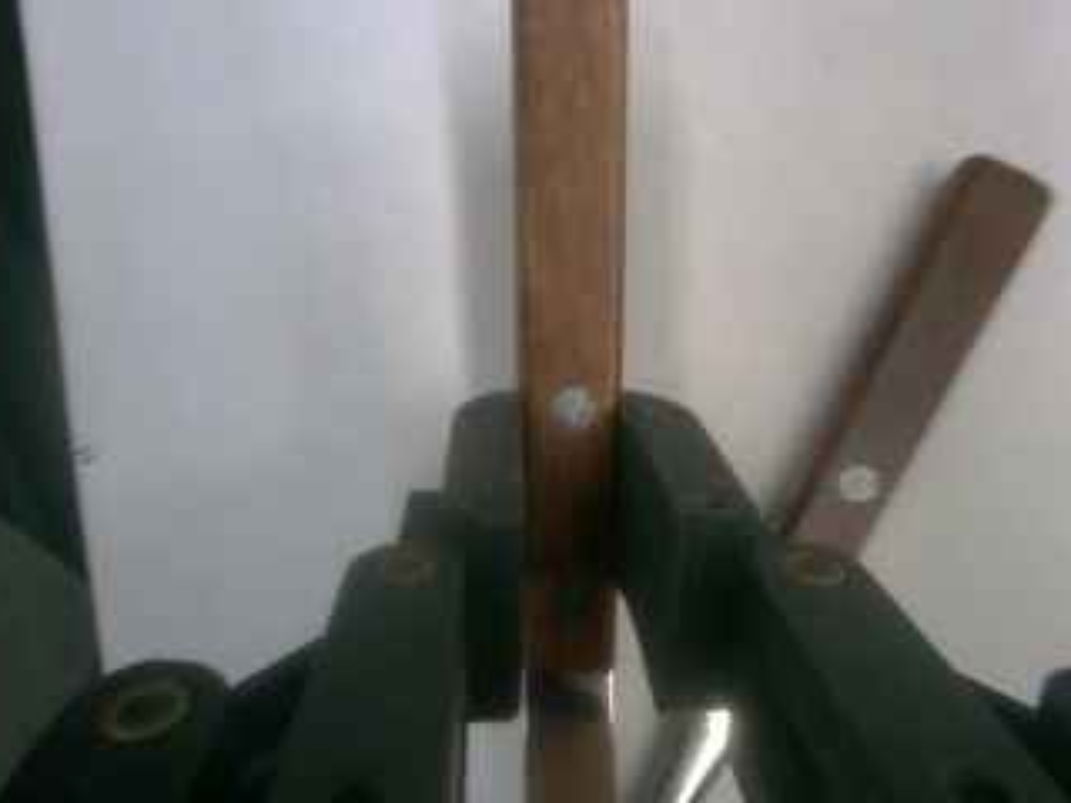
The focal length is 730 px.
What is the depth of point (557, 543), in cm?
9.1
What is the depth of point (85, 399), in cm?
12.8
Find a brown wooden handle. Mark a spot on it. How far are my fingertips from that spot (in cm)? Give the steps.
Where the fingertips would meet: pixel (562, 444), depth ≈ 11.2 cm
Brown wooden handle: pixel (995, 199), depth ≈ 12.3 cm
Ahead = object depth - fingertip depth = 12.3 - 11.2 = 1.1 cm
Right of the fingertips ≈ 7.5 cm
Down from the fingertips ≈ -4.1 cm
Straight-line distance = √(ahead² + right² + down²) = √(1.1² + 7.5² + (-4.1)²) = 8.6 cm
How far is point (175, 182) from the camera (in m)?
0.13
